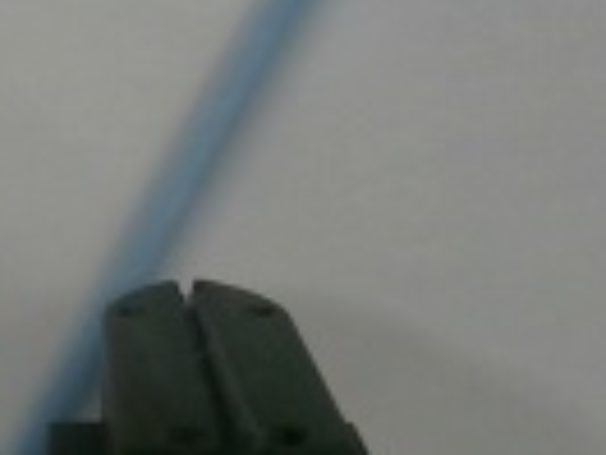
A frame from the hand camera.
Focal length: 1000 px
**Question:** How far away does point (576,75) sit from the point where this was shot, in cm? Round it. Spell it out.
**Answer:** Twelve centimetres.

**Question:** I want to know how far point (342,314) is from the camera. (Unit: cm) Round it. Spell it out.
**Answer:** Twelve centimetres.

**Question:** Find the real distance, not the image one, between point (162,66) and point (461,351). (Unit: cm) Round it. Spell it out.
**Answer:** Five centimetres.

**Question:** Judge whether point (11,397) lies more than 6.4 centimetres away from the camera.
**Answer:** Yep.

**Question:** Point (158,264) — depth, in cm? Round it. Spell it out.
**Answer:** Twelve centimetres.

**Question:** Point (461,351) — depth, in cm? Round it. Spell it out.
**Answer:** Eleven centimetres.

